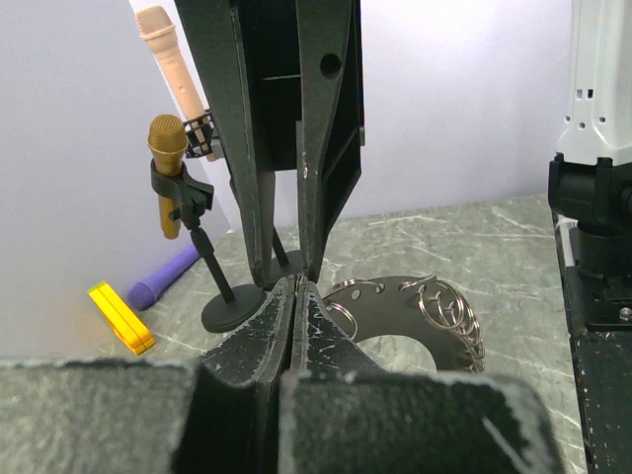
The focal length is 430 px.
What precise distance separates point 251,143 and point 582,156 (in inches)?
15.09

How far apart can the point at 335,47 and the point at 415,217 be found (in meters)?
0.649

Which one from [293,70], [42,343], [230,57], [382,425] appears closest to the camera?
[382,425]

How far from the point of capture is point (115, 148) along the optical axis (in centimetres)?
79.7

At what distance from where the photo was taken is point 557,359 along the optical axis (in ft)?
1.343

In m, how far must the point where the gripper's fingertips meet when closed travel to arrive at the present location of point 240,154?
0.055

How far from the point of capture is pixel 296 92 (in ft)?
0.612

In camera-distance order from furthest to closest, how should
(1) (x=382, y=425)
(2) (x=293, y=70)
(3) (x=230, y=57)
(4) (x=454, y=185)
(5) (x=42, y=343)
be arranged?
(4) (x=454, y=185), (5) (x=42, y=343), (2) (x=293, y=70), (3) (x=230, y=57), (1) (x=382, y=425)

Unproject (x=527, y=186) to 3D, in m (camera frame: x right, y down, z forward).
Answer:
(0.374, -0.090, 0.748)

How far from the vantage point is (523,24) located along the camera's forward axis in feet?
2.064

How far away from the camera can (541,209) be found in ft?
2.168

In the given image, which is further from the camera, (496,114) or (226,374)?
(496,114)

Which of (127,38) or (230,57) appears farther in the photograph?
(127,38)

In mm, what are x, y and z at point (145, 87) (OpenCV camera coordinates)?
(-348, -306, 870)

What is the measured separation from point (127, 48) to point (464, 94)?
2.119 ft

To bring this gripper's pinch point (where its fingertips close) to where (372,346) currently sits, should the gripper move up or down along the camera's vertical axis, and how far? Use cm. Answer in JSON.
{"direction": "down", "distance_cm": 11.3}

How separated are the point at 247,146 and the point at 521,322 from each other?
420mm

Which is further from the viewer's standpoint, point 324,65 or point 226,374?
point 324,65

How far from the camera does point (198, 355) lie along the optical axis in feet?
2.010

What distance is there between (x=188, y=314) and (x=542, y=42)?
70.8 centimetres

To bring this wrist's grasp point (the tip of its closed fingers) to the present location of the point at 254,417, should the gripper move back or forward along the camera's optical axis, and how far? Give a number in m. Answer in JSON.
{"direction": "back", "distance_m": 0.101}

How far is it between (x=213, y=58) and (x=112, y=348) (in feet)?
2.242

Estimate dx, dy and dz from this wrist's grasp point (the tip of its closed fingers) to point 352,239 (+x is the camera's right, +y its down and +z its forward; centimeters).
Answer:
(7.2, -1.4, 63.5)

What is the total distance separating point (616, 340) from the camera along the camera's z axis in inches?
15.91

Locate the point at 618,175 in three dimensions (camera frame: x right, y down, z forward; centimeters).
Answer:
(28.5, -5.8, 39.6)

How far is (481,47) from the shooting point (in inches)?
26.15

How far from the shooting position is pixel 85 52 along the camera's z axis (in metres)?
0.754
